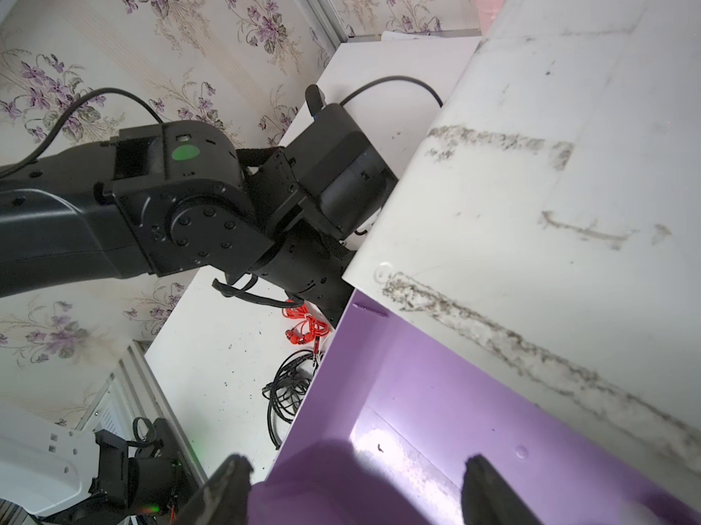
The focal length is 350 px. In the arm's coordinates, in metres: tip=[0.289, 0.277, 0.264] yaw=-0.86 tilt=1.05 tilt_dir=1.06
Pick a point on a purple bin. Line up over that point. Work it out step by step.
Purple bin: at (357, 500)
Going straight down, the gripper lands at: (460, 476)
Error right in the image ≈ -0.064 m
Error up in the image ≈ -0.012 m
Image right, in the arm's axes = (cos(yaw), sin(yaw)) = (cos(-0.86), sin(-0.86)) = (0.652, -0.758)
Image up, in the arm's axes = (-sin(yaw), cos(yaw)) = (0.758, 0.652)
Move = error right · image right + error up · image up = -0.064 · (0.652, -0.758) + (-0.012) · (0.758, 0.652) = (-0.051, 0.041) m
Goal = tip + move = (0.289, 0.277) + (-0.051, 0.041) = (0.238, 0.318) m
Length of the move = √((-0.051)² + 0.041²) = 0.065 m
Lined up to begin with (within 0.02 m)? 0.065 ≥ 0.02, so no
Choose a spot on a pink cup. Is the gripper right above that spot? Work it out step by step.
Pink cup: at (486, 3)
Going straight down, the gripper lands at: (460, 476)
Error right in the image ≈ 0.078 m
Error up in the image ≈ 0.414 m
Image right, in the arm's axes = (cos(yaw), sin(yaw)) = (cos(-0.86), sin(-0.86)) = (0.652, -0.758)
Image up, in the arm's axes = (-sin(yaw), cos(yaw)) = (0.758, 0.652)
Move = error right · image right + error up · image up = 0.078 · (0.652, -0.758) + 0.414 · (0.758, 0.652) = (0.365, 0.211) m
Goal = tip + move = (0.289, 0.277) + (0.365, 0.211) = (0.654, 0.488) m
Length of the move = √(0.365² + 0.211²) = 0.422 m
Lined up (within 0.02 m)? 0.422 ≥ 0.02, so no
